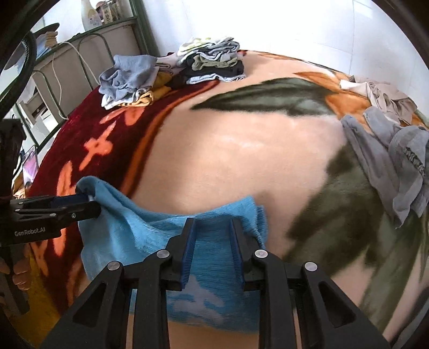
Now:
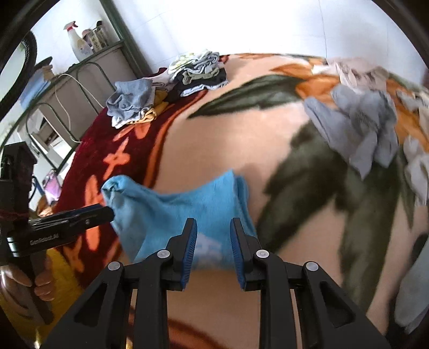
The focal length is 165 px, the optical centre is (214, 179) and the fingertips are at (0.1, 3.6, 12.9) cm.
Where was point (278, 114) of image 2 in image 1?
[310, 125]
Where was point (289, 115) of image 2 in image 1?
[325, 130]
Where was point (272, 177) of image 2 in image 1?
[302, 213]
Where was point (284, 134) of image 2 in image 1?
[319, 155]
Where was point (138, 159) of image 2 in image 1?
[121, 151]
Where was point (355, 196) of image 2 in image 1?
[385, 247]
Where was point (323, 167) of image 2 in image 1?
[363, 208]
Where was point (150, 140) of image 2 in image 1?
[140, 128]
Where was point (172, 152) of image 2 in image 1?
[165, 150]
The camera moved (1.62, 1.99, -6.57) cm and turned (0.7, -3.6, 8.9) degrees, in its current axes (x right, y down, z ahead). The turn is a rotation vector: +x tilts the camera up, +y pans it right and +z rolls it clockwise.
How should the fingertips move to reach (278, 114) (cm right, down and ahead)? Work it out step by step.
Same point in image 1: (310, 125)
Lens distortion: too large to triangulate
Depth ≈ 22.1 cm
Right of the camera ≈ 9.5 cm
Down from the camera ≈ -9.8 cm
Offset = (right, down, depth) − fingertips = (9.5, -9.8, 22.1) − (0.1, 3.6, 12.9) = (9.4, -13.4, 9.2) cm
Would the fingertips close on that exact spot? no
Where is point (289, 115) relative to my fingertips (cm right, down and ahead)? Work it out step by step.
Same point in image 1: (325, 130)
Lens distortion: too large to triangulate
Depth ≈ 21.2 cm
Right of the camera ≈ 11.1 cm
Down from the camera ≈ -9.4 cm
Offset = (right, down, depth) − fingertips = (11.1, -9.4, 21.2) − (0.1, 3.6, 12.9) = (11.0, -13.0, 8.3) cm
Would the fingertips close on that exact spot? no
